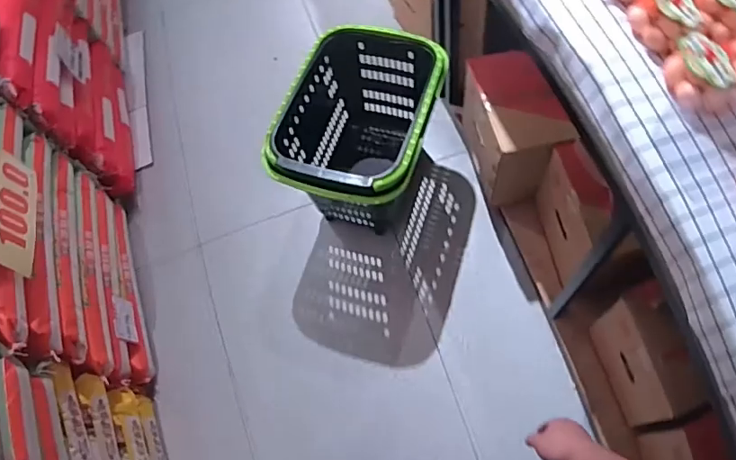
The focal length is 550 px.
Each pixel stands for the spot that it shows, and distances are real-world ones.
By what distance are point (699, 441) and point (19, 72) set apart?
1.925 metres

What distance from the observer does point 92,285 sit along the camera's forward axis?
1.418 meters

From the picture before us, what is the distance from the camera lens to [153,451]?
1460mm

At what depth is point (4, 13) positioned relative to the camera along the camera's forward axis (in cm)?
121.6

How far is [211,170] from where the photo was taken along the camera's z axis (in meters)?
1.909

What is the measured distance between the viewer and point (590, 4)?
897 millimetres

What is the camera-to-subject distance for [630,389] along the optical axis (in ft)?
4.138

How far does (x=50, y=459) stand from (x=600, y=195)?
1368 millimetres

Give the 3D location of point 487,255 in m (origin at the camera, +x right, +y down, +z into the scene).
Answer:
(0.370, 0.078, 1.687)

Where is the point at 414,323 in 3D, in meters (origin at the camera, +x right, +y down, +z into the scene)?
(0.138, 0.279, 1.630)

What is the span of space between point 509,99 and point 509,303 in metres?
0.608

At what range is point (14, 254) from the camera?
1.016m

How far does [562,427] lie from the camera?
0.708 m

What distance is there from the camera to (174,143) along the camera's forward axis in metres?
2.024

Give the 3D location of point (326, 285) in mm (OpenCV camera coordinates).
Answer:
(-127, 170, 1700)
